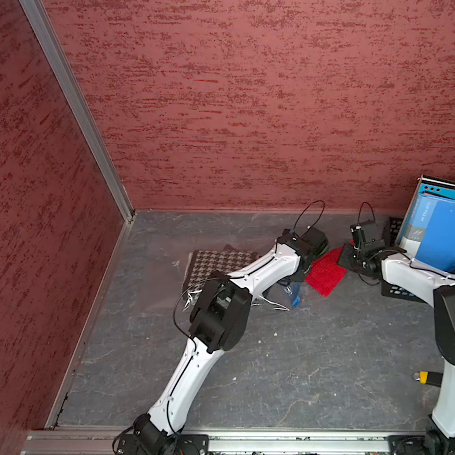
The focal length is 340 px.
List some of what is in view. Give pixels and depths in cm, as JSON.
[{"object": "teal document folder", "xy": [428, 187], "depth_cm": 87.6}]
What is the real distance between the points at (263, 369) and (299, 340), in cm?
12.6
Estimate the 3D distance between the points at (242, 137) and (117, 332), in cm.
66.4
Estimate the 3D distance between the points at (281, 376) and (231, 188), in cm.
64.0
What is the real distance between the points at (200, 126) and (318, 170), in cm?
39.4
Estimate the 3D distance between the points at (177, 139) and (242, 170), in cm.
22.4
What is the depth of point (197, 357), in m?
0.630
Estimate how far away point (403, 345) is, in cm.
92.8
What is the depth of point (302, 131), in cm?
100.3
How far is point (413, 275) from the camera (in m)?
0.632
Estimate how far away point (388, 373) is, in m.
0.875
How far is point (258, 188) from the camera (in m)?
1.174
